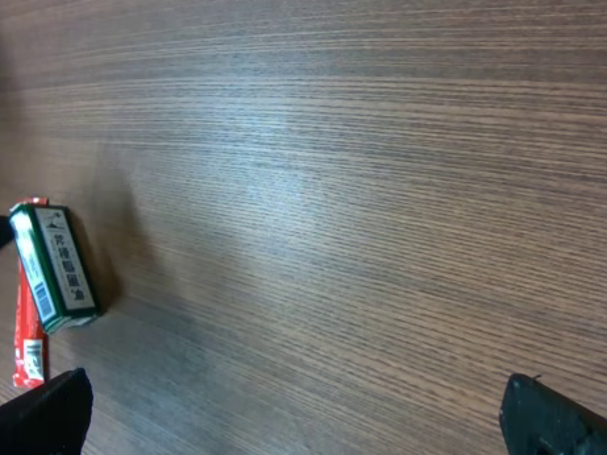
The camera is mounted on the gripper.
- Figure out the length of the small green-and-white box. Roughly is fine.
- 94 mm or so.
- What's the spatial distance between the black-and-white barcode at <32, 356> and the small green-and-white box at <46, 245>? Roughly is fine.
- Roughly 103 mm in a straight line.
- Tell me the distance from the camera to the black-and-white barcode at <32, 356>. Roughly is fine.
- The black-and-white barcode at <32, 356> sits about 341 mm away.
